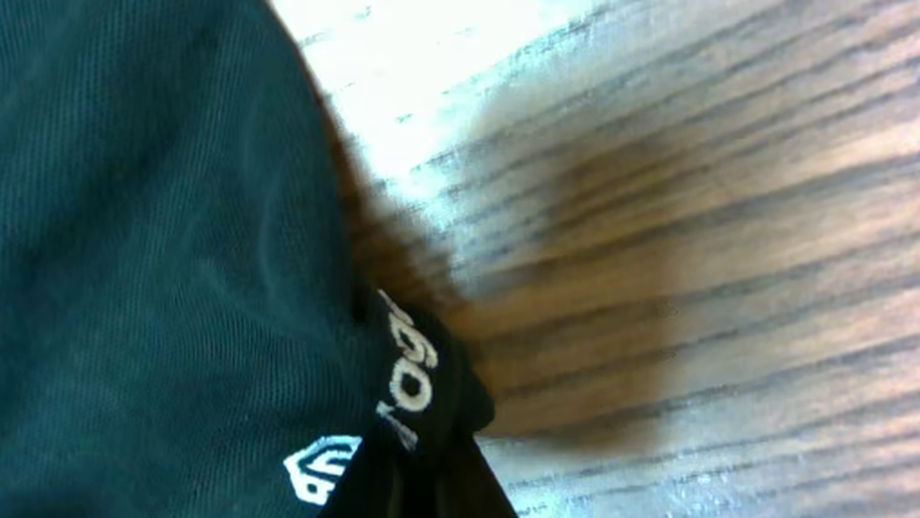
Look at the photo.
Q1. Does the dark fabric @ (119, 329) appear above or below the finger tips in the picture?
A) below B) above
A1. B) above

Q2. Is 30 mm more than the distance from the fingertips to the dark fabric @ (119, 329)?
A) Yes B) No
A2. B) No

